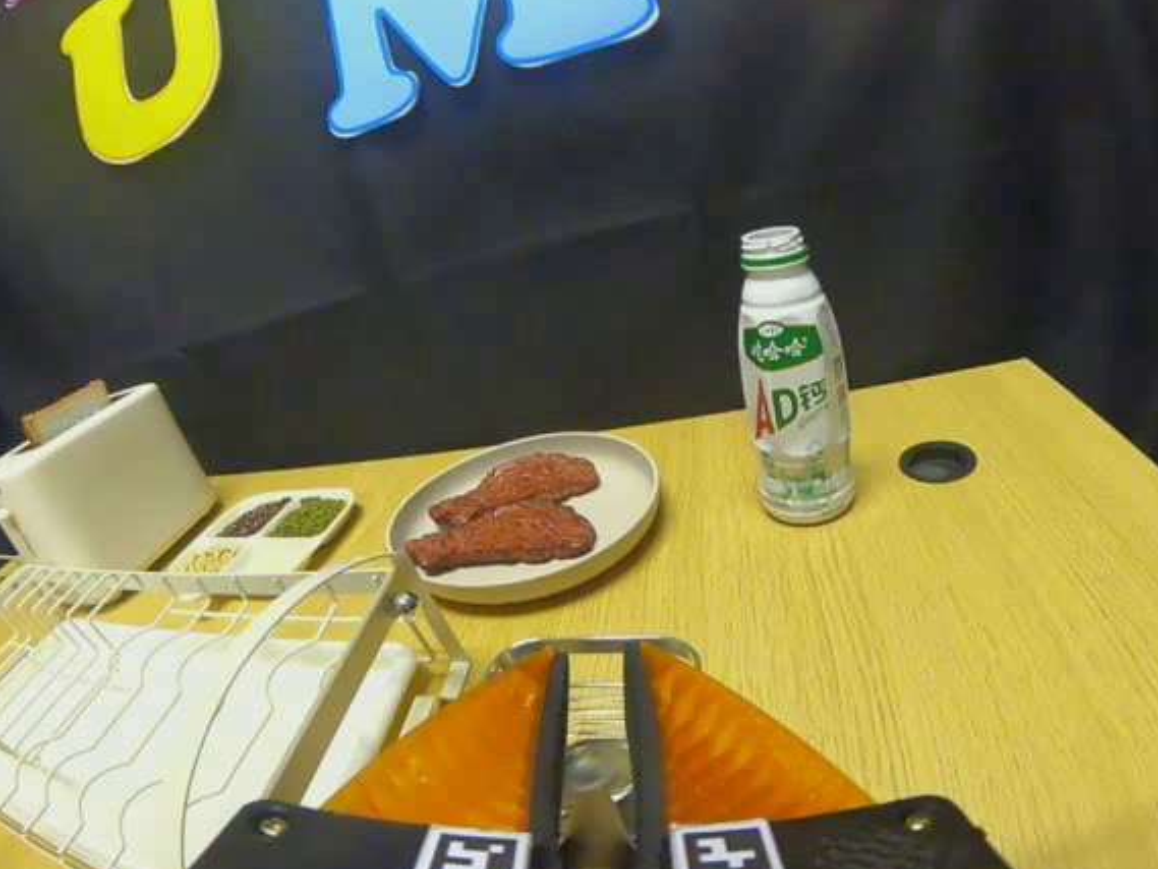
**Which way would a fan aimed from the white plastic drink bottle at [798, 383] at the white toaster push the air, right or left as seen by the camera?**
left

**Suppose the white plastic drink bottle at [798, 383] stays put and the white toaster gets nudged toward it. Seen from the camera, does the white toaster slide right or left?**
right

